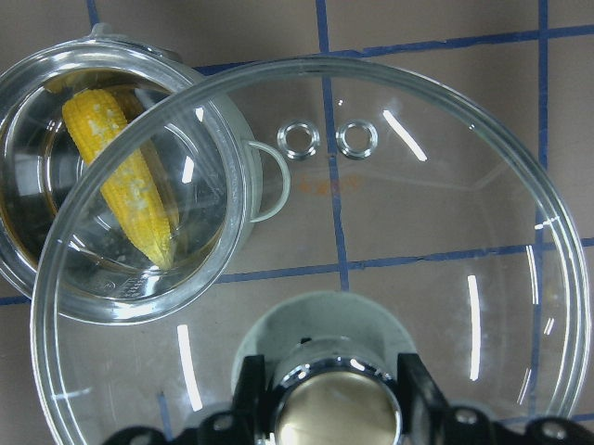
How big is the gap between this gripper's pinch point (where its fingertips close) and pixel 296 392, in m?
0.034

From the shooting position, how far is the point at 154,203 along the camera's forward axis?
1.375ft

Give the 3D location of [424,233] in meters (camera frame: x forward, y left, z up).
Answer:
(0.506, -0.144, -0.016)

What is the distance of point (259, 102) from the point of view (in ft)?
1.553

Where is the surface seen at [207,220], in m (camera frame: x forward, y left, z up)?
(0.445, 0.099, 0.000)

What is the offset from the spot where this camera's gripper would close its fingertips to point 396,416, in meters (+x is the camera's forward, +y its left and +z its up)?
(-0.028, -0.018, 0.000)

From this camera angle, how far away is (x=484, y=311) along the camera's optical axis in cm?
52.6

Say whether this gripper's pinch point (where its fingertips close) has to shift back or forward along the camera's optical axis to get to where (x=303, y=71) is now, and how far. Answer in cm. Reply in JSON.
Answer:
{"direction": "forward", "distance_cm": 2.2}

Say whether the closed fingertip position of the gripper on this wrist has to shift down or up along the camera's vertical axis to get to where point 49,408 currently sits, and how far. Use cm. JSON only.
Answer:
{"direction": "down", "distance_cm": 2.4}

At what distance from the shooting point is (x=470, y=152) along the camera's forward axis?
19.15 inches

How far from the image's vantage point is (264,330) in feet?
0.515

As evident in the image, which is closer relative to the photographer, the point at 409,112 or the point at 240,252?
the point at 409,112

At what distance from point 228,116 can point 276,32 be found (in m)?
0.145

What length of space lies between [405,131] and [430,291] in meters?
0.195

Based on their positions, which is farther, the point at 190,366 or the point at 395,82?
the point at 190,366

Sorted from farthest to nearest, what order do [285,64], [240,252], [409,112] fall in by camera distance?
[240,252]
[409,112]
[285,64]

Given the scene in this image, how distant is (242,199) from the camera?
0.368 m

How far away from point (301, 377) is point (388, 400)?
0.028 metres

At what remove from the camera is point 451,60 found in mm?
466

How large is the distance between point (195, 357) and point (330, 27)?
1.377ft

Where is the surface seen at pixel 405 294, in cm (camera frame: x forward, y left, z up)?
(52.1, -12.4, -9.1)

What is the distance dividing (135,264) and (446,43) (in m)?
0.401

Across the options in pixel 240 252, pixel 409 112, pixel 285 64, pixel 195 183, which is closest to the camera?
pixel 285 64

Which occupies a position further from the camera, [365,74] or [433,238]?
[433,238]

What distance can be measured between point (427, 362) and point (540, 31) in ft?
1.325

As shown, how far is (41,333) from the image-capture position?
19.0 cm

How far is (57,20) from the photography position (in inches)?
17.91
